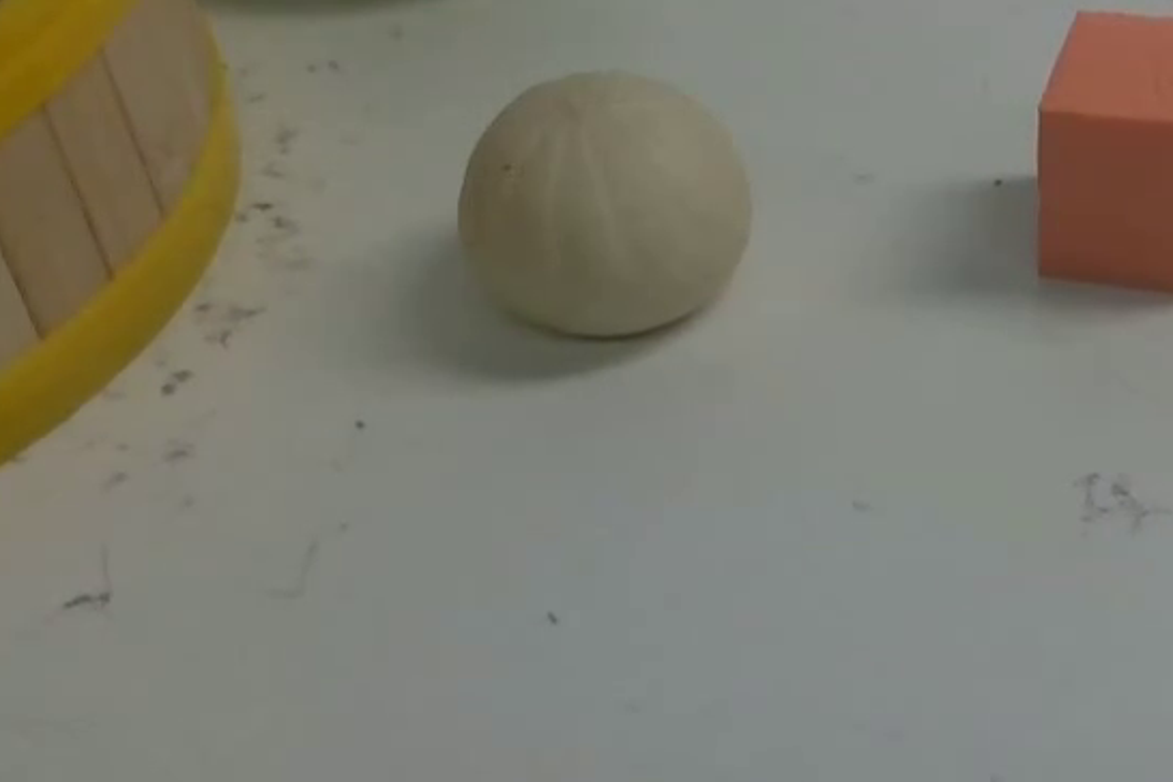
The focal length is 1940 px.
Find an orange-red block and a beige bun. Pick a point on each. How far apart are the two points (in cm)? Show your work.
Orange-red block: at (1150, 157), depth ≈ 33.1 cm
Beige bun: at (602, 205), depth ≈ 32.6 cm
Offset in the image plane ≈ 9.3 cm
Depth offset = 33.1 − 32.6 = 0.5 cm
Straight-line distance = √(offset in the image plane² + depth offset²) = √(9.3² + 0.5²) = 9.3 cm
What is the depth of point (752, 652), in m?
0.29
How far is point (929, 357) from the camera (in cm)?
34.0
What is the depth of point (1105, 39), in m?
0.34
